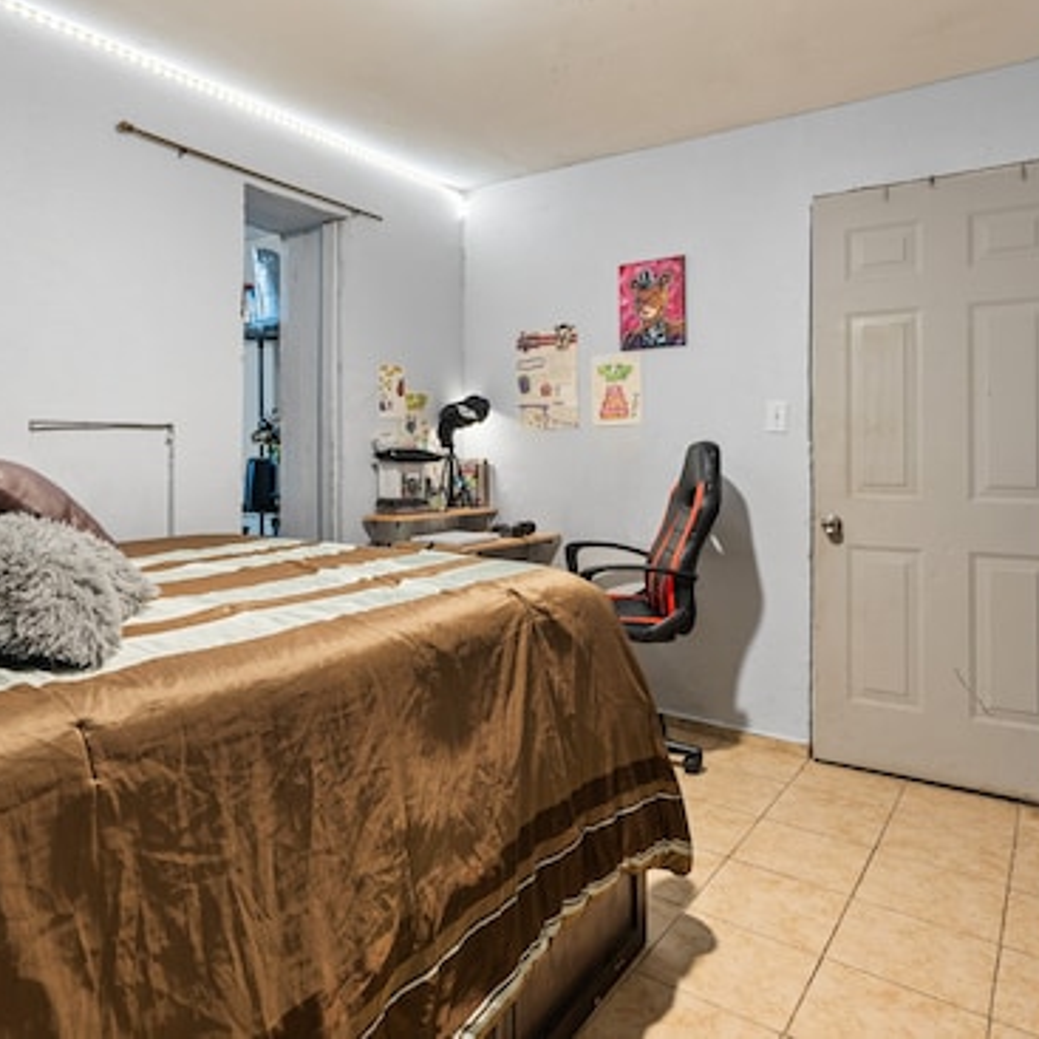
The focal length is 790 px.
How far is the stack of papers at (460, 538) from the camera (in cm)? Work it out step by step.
Endpoints: (413, 539), (495, 539)
True size: about 36.2 cm
Size in pixels = 495 - 413 = 82 px
Distance = focal length * true size / size in pixels = 790 * 36.2 / 82 = 348.8 cm
